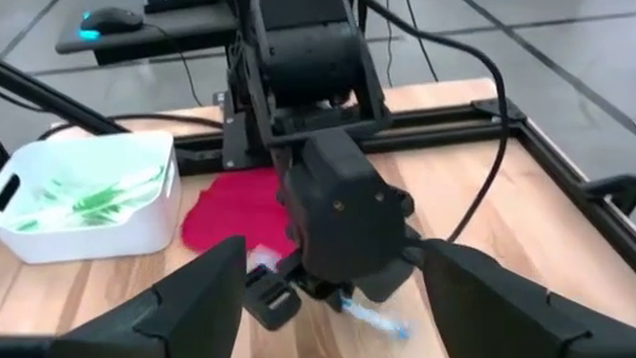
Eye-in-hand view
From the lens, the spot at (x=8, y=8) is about 134 inches away.
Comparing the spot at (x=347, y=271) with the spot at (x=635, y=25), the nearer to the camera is the spot at (x=347, y=271).
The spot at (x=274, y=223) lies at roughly 19 inches from the camera.
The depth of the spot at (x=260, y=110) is 10 inches.
